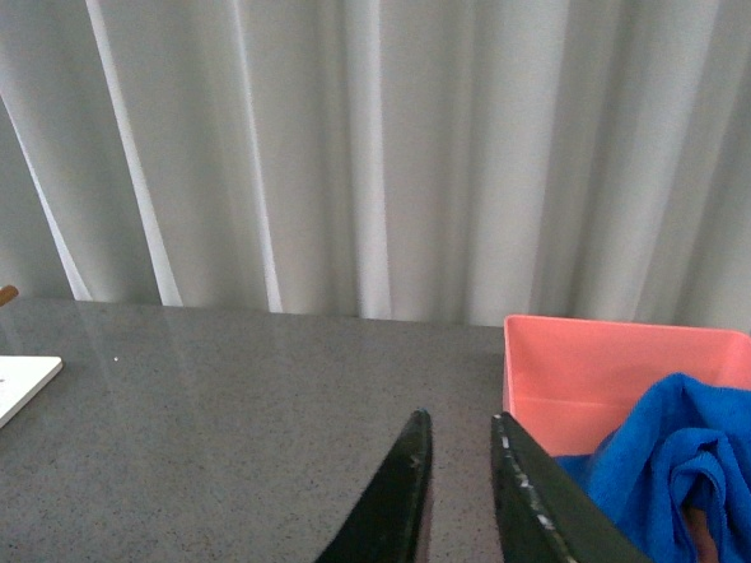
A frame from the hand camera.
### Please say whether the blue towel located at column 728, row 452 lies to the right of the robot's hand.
yep

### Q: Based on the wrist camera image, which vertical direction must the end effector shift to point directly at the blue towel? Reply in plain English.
For the jaws to point directly at the blue towel, the camera frame direction is down.

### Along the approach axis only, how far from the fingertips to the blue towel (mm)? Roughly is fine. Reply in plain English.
The approach depth from the fingertips to the blue towel is about 211 mm.

